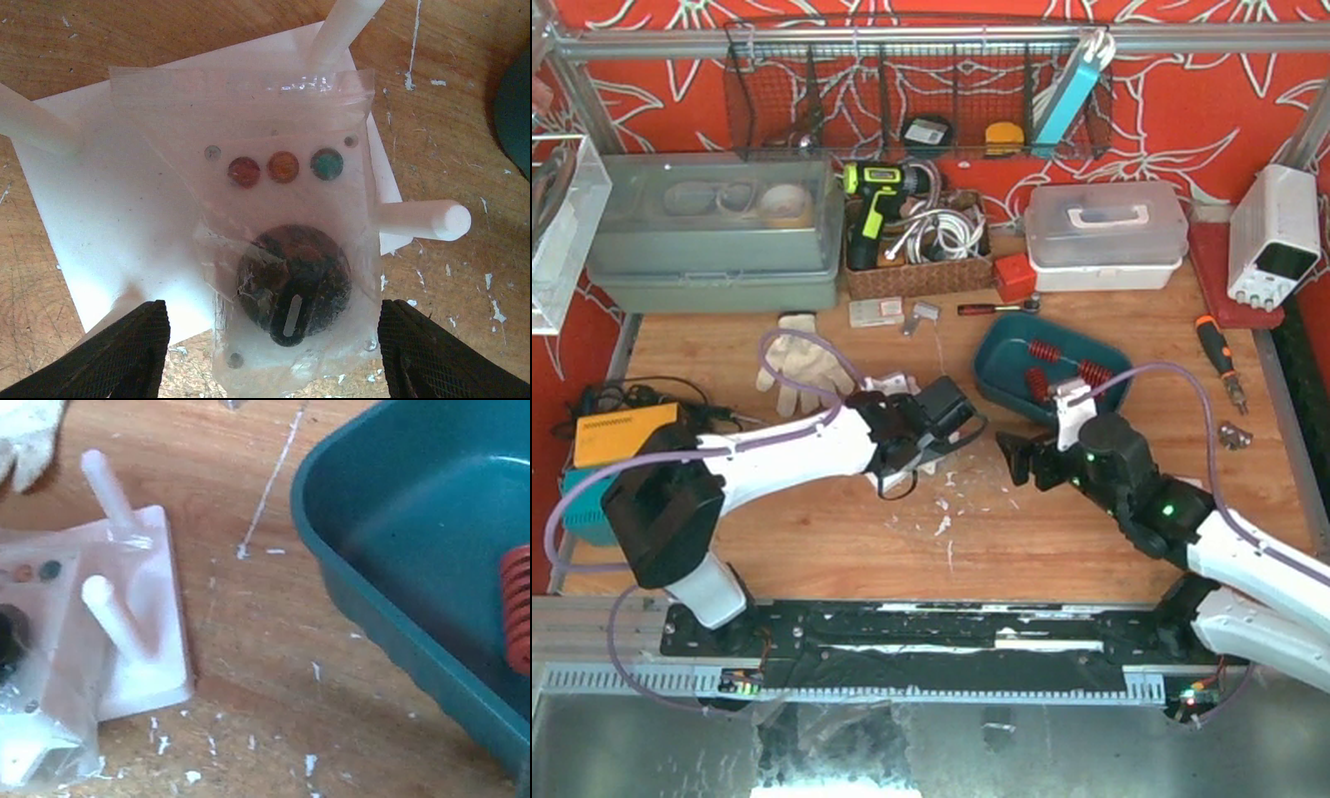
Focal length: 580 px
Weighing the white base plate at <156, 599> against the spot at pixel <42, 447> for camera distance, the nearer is the white base plate at <156, 599>.
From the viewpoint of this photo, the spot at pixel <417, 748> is 24.6 cm away.
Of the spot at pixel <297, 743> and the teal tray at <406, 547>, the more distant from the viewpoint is the teal tray at <406, 547>.
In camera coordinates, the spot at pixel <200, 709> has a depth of 27.1 cm.
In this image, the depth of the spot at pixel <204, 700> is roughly 27.4 cm.
